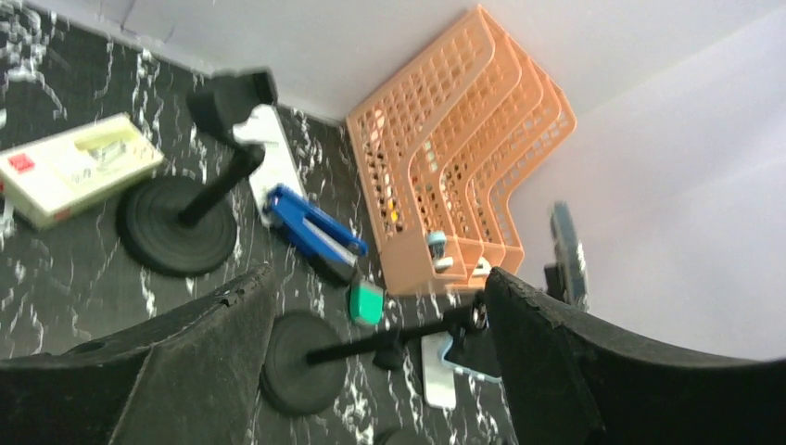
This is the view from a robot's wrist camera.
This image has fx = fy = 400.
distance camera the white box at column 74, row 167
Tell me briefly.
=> About 0.322 m.
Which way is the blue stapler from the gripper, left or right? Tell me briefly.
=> The blue stapler? left.
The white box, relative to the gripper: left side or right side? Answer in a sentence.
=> That's left.
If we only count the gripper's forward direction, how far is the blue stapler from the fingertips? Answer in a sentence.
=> I'd say 0.231 m.
